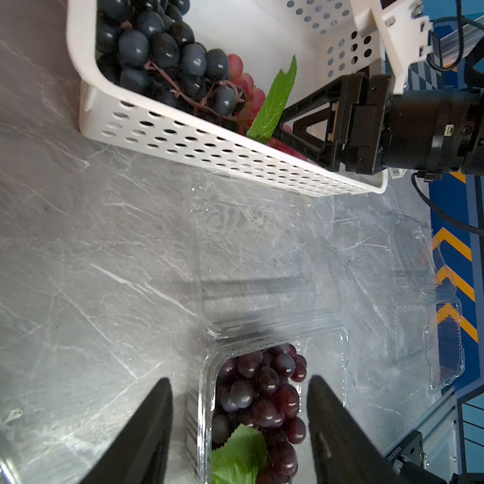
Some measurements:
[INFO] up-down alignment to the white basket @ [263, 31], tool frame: up by 6 inches
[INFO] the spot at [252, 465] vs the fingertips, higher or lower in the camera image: lower
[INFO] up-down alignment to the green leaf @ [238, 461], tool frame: down by 5 inches
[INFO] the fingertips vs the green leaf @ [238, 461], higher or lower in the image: higher
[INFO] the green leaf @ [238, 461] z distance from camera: 8 inches
